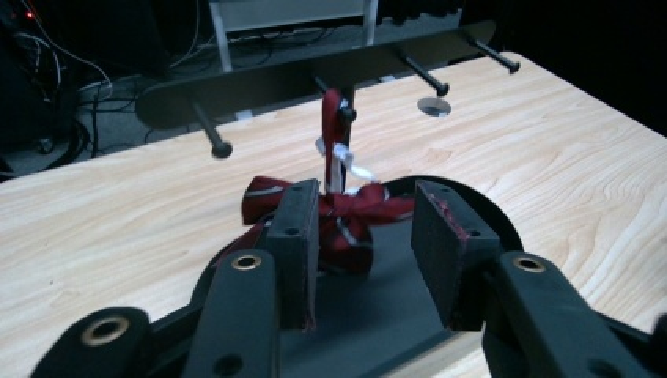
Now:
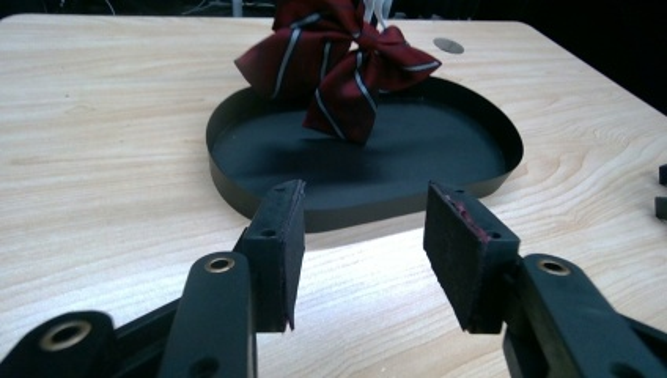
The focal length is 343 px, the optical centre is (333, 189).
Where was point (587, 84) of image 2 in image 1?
[589, 121]
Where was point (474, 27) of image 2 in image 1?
[458, 71]
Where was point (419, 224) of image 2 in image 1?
[423, 376]
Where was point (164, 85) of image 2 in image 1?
[146, 243]
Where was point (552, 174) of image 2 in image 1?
[563, 265]
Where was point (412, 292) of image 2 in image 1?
out of view
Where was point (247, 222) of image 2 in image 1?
out of view
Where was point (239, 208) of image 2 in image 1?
out of view
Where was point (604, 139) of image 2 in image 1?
[616, 197]
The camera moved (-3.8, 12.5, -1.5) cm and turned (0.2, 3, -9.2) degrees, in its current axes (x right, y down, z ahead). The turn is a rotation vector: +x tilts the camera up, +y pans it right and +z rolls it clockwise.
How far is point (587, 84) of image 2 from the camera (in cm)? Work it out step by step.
Match in image 1: (589, 121)
Lens distortion: small
Without the rotation = (589, 121) rotated by (-0.2, -3, 9.2) degrees = (569, 164)
Disparity in y = 164 - 84 = 80 px
Pixels from centre = 164 - 189 = -25 px
Depth = (focal length * move down - pixels from centre * move ahead) / disparity = (343 * 12.5 - (-25) * (-1.5)) / 80 = (4287.5 - 37.5) / 80 = 4250 / 80 = 53.1 cm
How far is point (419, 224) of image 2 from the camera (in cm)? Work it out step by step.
Match in image 1: (423, 376)
Lens distortion: small
Without the rotation = (423, 376) rotated by (-0.2, -3, 9.2) degrees = (374, 386)
Disparity in y = 386 - 224 = 162 px
Pixels from centre = 386 - 189 = 197 px
Depth = (focal length * move down - pixels from centre * move ahead) / disparity = (343 * 12.5 - 197 * (-1.5)) / 162 = (4287.5 - (-295.5)) / 162 = 4583 / 162 = 28.3 cm
